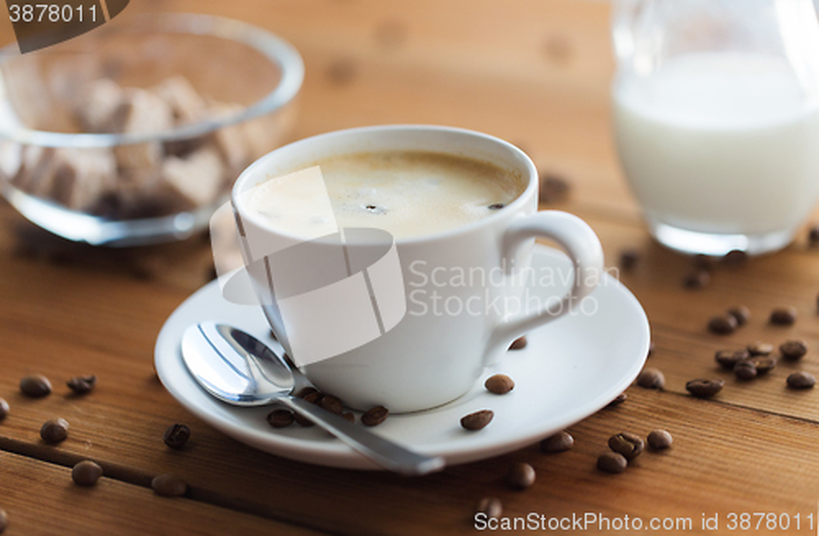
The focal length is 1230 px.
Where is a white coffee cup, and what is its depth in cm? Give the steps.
Location: (425, 269)
Endpoints: (251, 276), (601, 272)
Size in the image = sqrt((601 - 251)**2 + (276 - 272)**2) = 350 px
True size ~ 10.3 cm
Depth = focal length * true size / size in the image = 1230 * 10.3 / 350 = 36.2 cm
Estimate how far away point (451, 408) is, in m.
0.375
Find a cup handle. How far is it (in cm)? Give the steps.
Location: (580, 261)
Endpoints: (492, 364), (577, 218)
Size in the image = sqrt((577 - 492)**2 + (364 - 218)**2) = 169 px
True size ~ 4.8 cm
Depth = focal length * true size / size in the image = 1230 * 4.8 / 169 = 34.9 cm
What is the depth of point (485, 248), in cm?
35.1
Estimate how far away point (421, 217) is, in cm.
37.3
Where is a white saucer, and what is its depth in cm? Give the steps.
Location: (520, 413)
Endpoints: (171, 394), (642, 364)
Size in the image = sqrt((642 - 171)**2 + (394 - 364)**2) = 472 px
True size ~ 14.3 cm
Depth = focal length * true size / size in the image = 1230 * 14.3 / 472 = 37.3 cm
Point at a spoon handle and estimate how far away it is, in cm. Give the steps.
Location: (366, 440)
Endpoints: (279, 399), (438, 469)
Size in the image = sqrt((438 - 279)**2 + (469 - 399)**2) = 174 px
True size ~ 4.7 cm
Depth = focal length * true size / size in the image = 1230 * 4.7 / 174 = 33.2 cm
